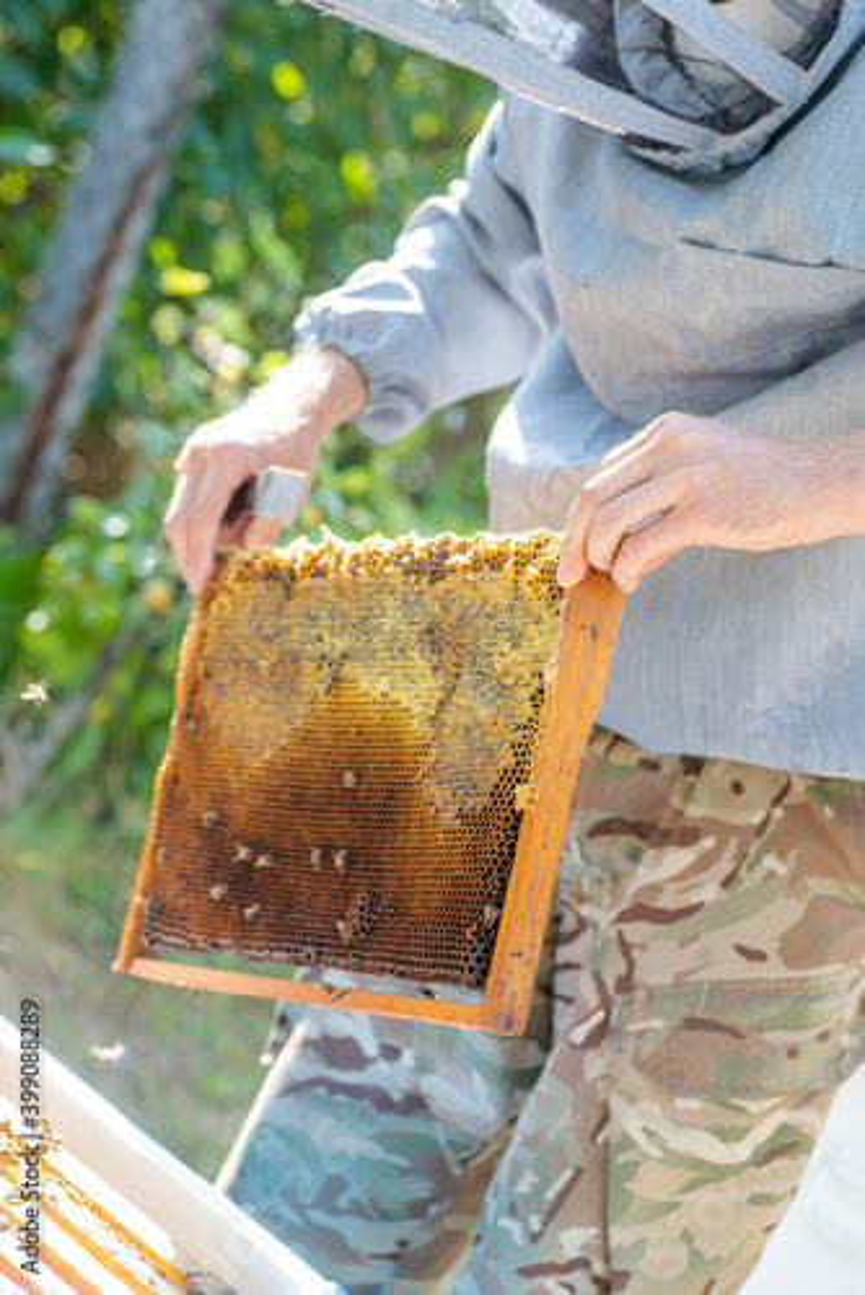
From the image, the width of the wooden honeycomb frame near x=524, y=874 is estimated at 0.3m.
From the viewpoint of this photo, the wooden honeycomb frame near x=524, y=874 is 1.5m away.
